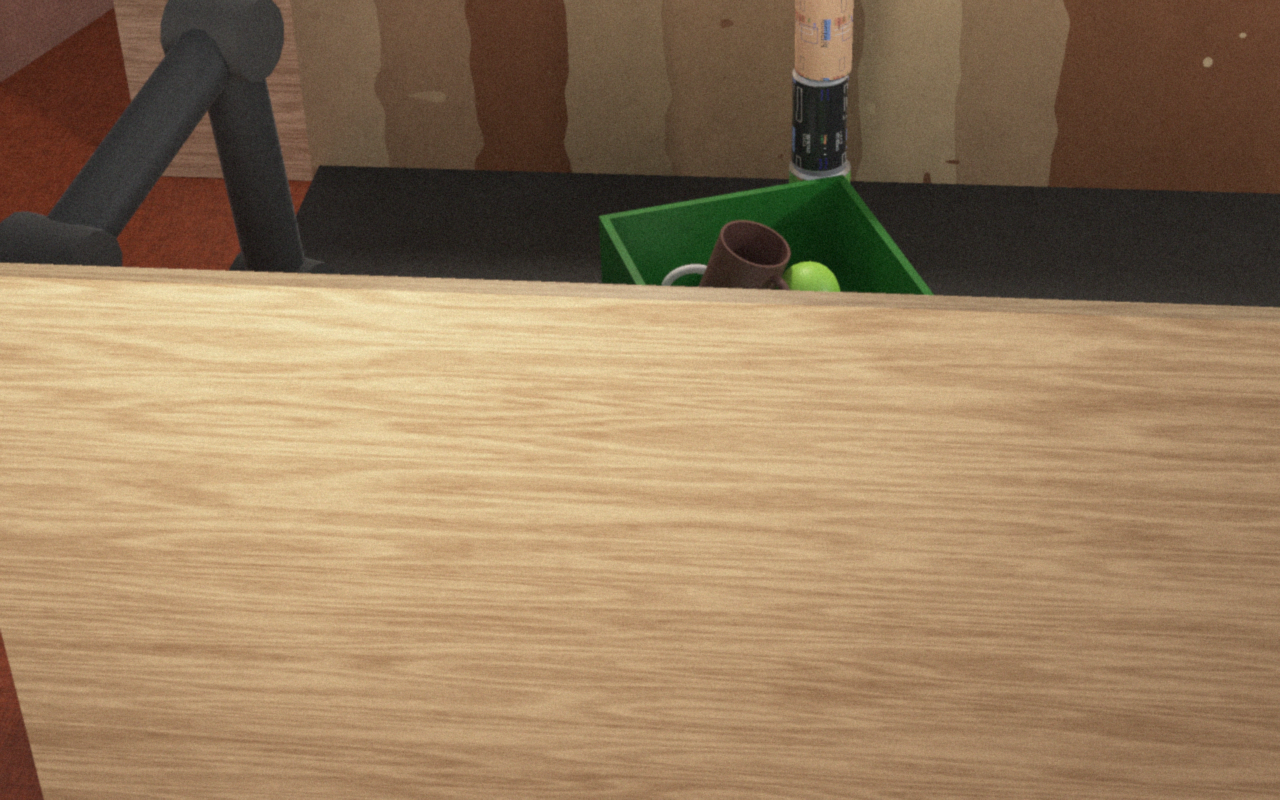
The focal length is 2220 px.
The distance from point 25,202 to the can at 819,124 is 2.2 m.
The picture puts the can at 819,124 at a depth of 2.6 m.
As the crow flies, point 793,126 to point 628,278 is 0.3 m.
From the lens, point 669,225 is about 2.6 m away.
Of the two, point 793,126 and point 475,293, the one nearest the camera is point 475,293.
